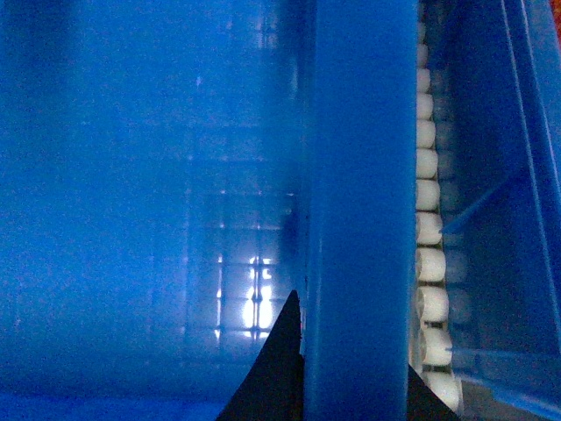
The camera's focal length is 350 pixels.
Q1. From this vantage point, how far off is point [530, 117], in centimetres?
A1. ~17.6 cm

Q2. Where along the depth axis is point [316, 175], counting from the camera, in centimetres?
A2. ~6.3 cm

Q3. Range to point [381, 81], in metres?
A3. ~0.063 m

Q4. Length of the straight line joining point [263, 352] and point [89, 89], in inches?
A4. ~9.4 in

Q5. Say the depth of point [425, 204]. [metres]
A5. ~0.308 m

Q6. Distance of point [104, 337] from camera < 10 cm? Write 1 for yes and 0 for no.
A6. 0

